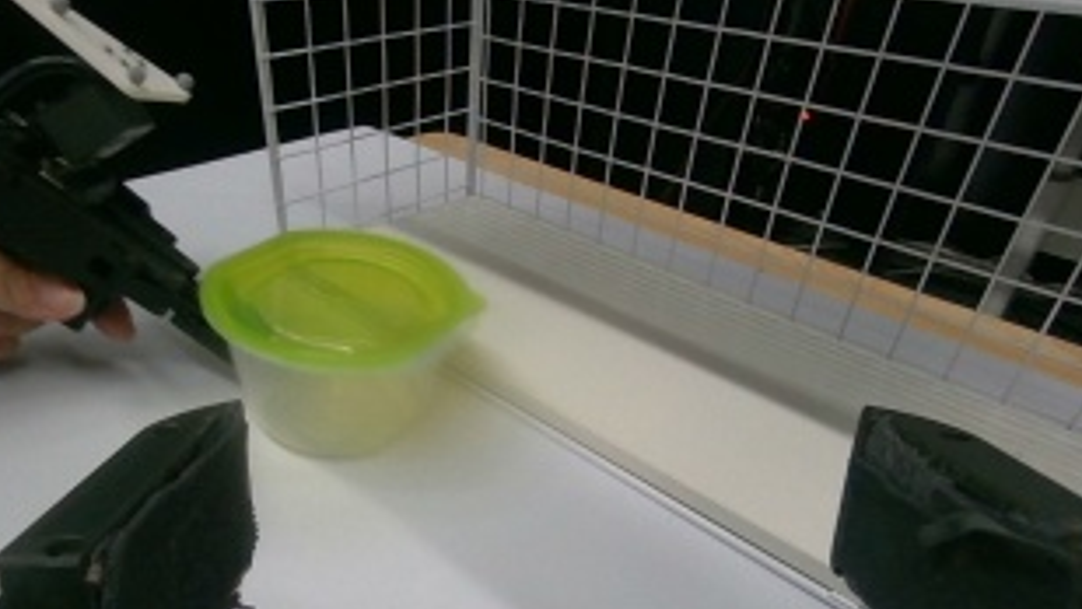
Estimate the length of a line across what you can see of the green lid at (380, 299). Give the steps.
Physical size ≈ 11.5 cm
Edges: (201, 299), (481, 299)
Apparent size = 481 - 201 = 280 px
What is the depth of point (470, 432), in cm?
34.0
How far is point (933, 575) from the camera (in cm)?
7.8
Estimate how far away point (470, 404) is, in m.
0.356
